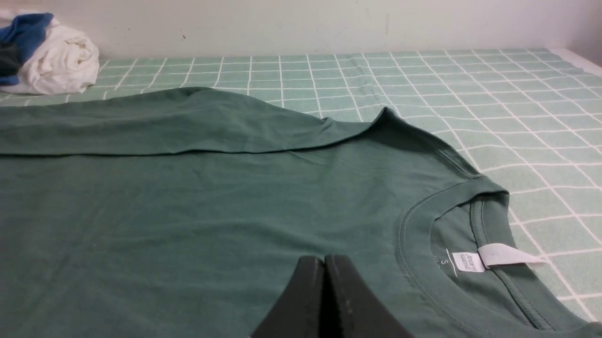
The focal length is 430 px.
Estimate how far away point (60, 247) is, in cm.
33.8
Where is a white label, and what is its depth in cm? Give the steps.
Position in the image: (467, 259)
Edge pixels: (455, 262), (481, 262)
Apparent size = 481 - 455 = 26 px
Actual size ≈ 1.9 cm
Distance = focal length · actual size / apparent size = 430 · 1.9 / 26 = 31.4 cm
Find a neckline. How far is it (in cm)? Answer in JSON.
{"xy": [481, 322], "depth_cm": 27.4}
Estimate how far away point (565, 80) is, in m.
0.627
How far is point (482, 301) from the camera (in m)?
0.289
